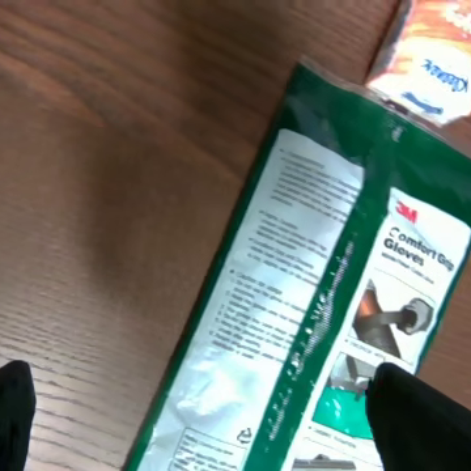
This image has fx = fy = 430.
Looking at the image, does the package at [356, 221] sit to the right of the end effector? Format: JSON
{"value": true}
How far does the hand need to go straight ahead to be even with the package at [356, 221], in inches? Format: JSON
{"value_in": 5.4}
